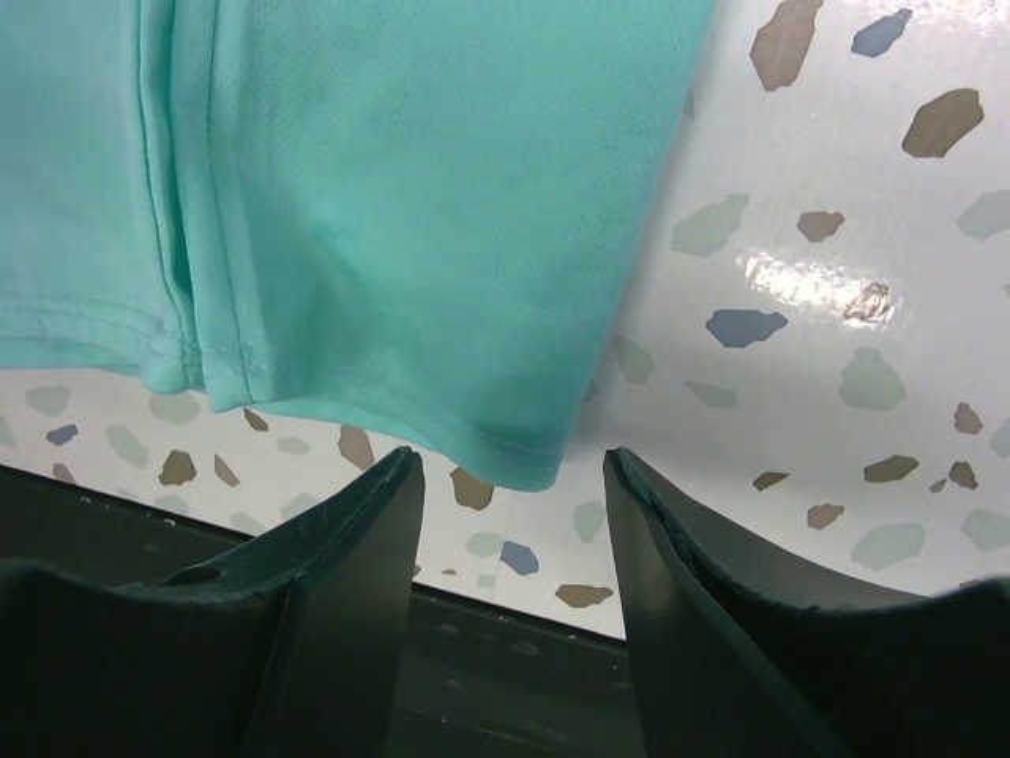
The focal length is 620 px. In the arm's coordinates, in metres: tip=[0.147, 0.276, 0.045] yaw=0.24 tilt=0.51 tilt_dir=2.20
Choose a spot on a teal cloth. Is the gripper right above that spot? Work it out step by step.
Teal cloth: pixel (349, 212)
Going straight down, the gripper lands at: (530, 419)
Gap right in the image ≈ -0.051 m
Gap up in the image ≈ 0.053 m
Image right, in the arm's axes = (cos(yaw), sin(yaw)) = (cos(0.24), sin(0.24)) = (0.971, 0.238)
Image up, in the arm's axes = (-sin(yaw), cos(yaw)) = (-0.238, 0.971)
Move = gap right * image right + gap up * image up = -0.051 * (0.971, 0.238) + 0.053 * (-0.238, 0.971) = (-0.062, 0.039) m
Goal = tip + move = (0.147, 0.276) + (-0.062, 0.039) = (0.085, 0.315) m
Length of the move = sqrt((-0.062)^2 + 0.039^2) = 0.073 m
Lined up (within 0.02 m)? 0.073 >= 0.02, so no
